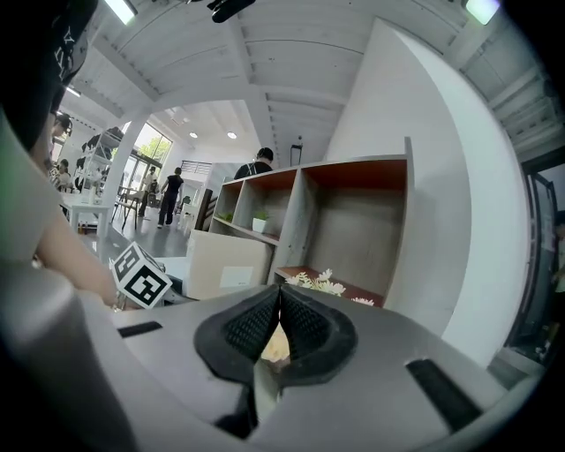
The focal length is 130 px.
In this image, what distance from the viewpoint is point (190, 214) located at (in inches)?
128.39

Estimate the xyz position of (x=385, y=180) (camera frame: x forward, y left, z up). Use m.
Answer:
(0.259, -0.244, 0.096)

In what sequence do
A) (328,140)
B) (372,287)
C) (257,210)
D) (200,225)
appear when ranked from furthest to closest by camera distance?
(200,225), (328,140), (257,210), (372,287)

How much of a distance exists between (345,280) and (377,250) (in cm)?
11.4

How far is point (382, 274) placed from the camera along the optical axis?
0.259 m

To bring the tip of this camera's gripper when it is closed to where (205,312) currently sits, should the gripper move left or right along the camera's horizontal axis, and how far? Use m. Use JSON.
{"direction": "left", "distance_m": 0.034}

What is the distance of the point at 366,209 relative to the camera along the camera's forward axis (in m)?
0.321

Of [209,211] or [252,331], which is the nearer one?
[252,331]

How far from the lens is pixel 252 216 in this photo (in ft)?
2.007

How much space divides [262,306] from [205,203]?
366.2 cm

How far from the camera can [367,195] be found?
324 millimetres

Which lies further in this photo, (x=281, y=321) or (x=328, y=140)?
(x=328, y=140)

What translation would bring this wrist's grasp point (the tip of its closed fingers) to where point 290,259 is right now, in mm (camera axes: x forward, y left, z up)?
(257, -33, -52)

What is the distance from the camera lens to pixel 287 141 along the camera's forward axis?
8.350 feet

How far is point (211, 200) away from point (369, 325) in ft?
12.841

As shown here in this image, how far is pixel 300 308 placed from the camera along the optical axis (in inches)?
3.17

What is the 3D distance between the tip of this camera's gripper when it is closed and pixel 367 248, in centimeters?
29.8

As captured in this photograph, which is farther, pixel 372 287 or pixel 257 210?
pixel 257 210

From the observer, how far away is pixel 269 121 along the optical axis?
78.77 inches

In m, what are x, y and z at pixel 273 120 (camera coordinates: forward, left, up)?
(2.024, 0.145, 1.791)

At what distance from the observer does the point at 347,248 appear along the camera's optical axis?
13.25 inches

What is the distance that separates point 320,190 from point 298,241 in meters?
0.180

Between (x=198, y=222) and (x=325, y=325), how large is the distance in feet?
12.164

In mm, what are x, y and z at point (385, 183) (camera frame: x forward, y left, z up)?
(269, -253, 93)

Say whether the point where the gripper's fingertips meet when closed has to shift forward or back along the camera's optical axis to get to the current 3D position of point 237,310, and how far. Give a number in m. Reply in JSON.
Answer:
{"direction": "back", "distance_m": 0.042}

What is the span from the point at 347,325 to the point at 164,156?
652.7 centimetres

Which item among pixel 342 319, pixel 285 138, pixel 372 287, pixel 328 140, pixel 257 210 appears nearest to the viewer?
pixel 342 319
